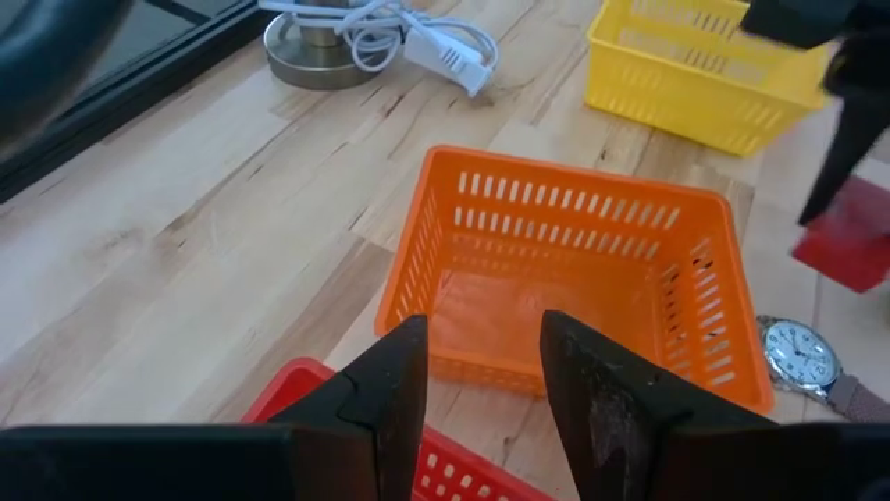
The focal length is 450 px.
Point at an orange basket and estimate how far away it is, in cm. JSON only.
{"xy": [536, 237], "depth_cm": 25.7}
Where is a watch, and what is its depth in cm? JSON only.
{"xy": [808, 373], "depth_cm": 22.8}
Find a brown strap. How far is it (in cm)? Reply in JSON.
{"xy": [860, 405], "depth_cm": 22.3}
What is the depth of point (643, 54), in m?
0.29
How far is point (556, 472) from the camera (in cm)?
20.2
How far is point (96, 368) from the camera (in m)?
0.22
